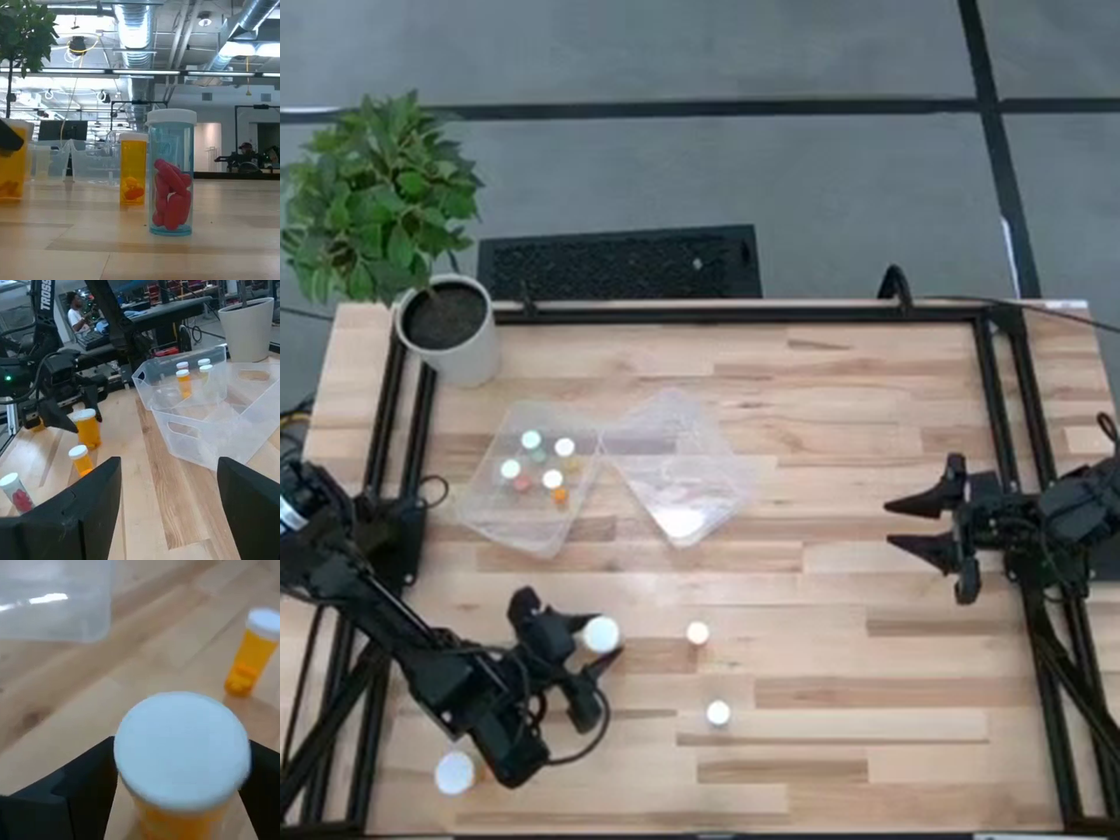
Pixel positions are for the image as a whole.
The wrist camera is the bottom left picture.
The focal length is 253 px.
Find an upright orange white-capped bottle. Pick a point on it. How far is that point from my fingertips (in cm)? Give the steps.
Where the fingertips would meet: at (172, 746), depth ≈ 11.0 cm
Upright orange white-capped bottle: at (182, 764), depth ≈ 7.9 cm
Ahead = object depth − fingertip depth = 7.9 − 11.0 = -3.1 cm
Right of the fingertips ≈ 0.0 cm
Down from the fingertips ≈ 0.0 cm
Straight-line distance = √(ahead² + right² + down²) = √((-3.1)² + 0.0² + 0.0²) = 3.1 cm
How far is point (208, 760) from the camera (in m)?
0.08
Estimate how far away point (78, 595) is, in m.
0.28
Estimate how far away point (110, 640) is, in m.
0.23
